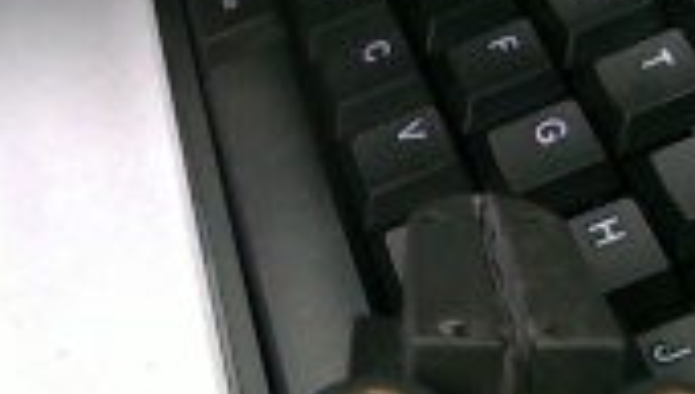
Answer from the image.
Range to pixel (x=233, y=359), in inches?
About 5.1 inches from the camera.

Checking: how far is pixel (x=599, y=119) from pixel (x=75, y=310), in inches?
About 3.7 inches apart.

Is it pixel (x=599, y=119) or pixel (x=75, y=310) that's closer to the camera?
The nearer one is pixel (x=599, y=119).

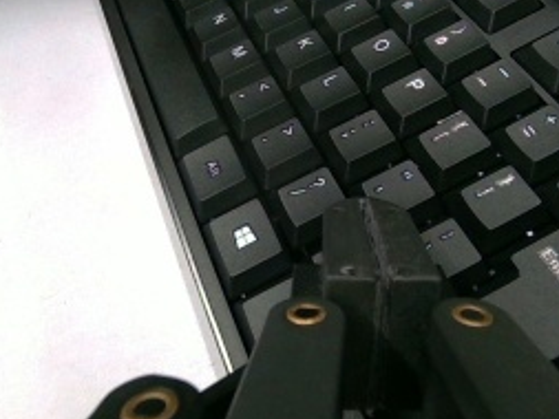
Range to pixel (x=431, y=18), in inches?
About 5.4 inches from the camera.

Checking: how far is pixel (x=394, y=175) from pixel (x=217, y=336), in inches?
About 2.4 inches apart.

Is it pixel (x=394, y=175) or pixel (x=146, y=270) that's closer to the camera?
The nearer one is pixel (x=394, y=175).

